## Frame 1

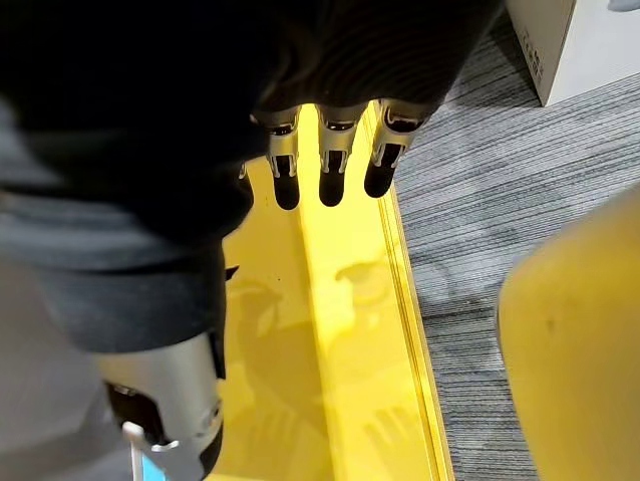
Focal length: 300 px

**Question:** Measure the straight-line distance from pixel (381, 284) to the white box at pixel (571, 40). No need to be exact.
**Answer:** 38 centimeters.

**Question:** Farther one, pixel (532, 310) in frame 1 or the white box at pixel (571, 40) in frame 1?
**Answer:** The white box at pixel (571, 40) in frame 1.

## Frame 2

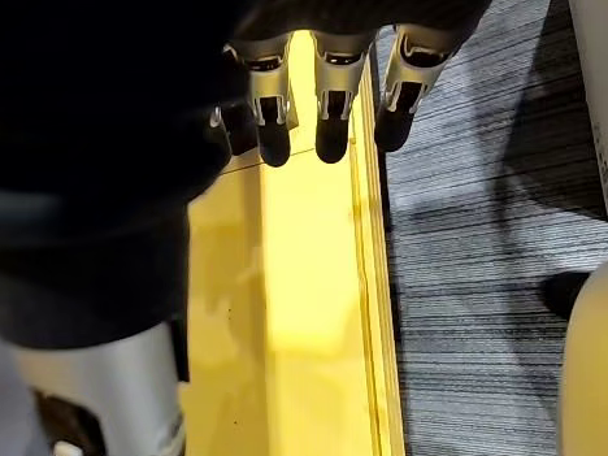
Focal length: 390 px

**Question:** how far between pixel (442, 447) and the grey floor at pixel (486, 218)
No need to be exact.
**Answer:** 32 centimeters.

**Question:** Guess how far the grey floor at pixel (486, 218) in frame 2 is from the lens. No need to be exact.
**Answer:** 53 centimeters.

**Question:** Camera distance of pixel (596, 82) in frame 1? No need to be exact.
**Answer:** 47 centimeters.

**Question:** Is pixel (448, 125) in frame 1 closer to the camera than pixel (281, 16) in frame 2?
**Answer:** Nope.

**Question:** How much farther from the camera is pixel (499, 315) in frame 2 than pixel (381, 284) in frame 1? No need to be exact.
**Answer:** 11 centimeters.

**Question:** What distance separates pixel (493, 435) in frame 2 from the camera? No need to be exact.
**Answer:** 52 centimeters.

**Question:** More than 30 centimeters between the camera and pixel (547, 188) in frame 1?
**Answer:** Yep.

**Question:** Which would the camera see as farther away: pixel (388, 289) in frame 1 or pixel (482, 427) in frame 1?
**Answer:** Pixel (482, 427) in frame 1.

